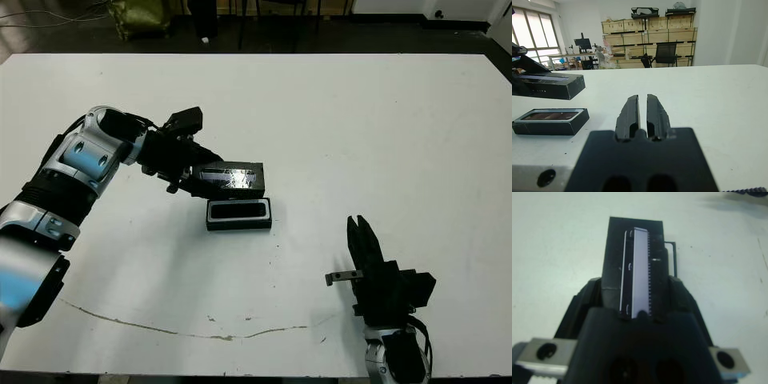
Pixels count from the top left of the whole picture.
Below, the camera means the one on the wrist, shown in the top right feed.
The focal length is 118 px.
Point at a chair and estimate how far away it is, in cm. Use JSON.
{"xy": [666, 54], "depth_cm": 236.6}
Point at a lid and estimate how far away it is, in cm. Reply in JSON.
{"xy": [550, 84], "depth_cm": 17.5}
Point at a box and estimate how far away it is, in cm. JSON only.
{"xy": [550, 126], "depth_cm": 17.4}
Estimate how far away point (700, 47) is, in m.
2.287
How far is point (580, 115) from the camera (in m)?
0.193
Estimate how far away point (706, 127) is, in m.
0.178
